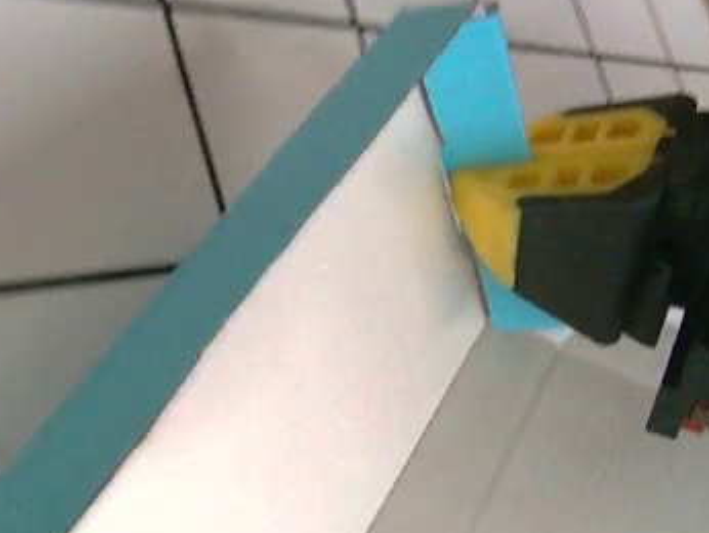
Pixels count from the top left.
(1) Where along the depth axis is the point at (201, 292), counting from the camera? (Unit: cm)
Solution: Approximately 17.2 centimetres.
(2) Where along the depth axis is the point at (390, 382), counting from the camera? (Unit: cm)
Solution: Approximately 26.7 centimetres.
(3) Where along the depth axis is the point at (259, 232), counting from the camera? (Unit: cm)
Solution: Approximately 18.2 centimetres.
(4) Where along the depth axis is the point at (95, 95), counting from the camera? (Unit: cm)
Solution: Approximately 26.4 centimetres.
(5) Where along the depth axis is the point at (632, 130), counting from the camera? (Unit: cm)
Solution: Approximately 25.4 centimetres.
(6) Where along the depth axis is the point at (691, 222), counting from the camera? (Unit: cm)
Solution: Approximately 22.5 centimetres.
